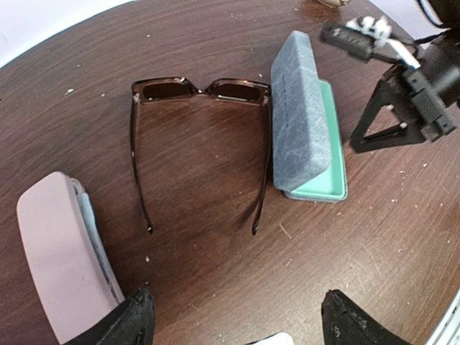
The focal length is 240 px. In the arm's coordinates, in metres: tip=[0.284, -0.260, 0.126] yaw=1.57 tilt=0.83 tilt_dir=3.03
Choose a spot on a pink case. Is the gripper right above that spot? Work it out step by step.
Pink case: at (79, 291)
Spot straight below the gripper: (222, 290)
Gap right in the picture ≈ -0.115 m
Gap up in the picture ≈ -0.010 m
Picture right, in the arm's axes = (cos(yaw), sin(yaw)) = (cos(1.57), sin(1.57)) = (0.001, 1.000)
Picture up, in the arm's axes = (-sin(yaw), cos(yaw)) = (-1.000, 0.001)
Move = gap right × picture right + gap up × picture up = -0.115 × (0.001, 1.000) + (-0.010) × (-1.000, 0.001) = (0.010, -0.115) m
Goal = tip + move = (0.284, -0.260) + (0.010, -0.115) = (0.294, -0.375) m
Length of the move = √(0.010² + (-0.115)²) = 0.115 m
Lined up (within 0.02 m)? 0.115 ≥ 0.02, so no
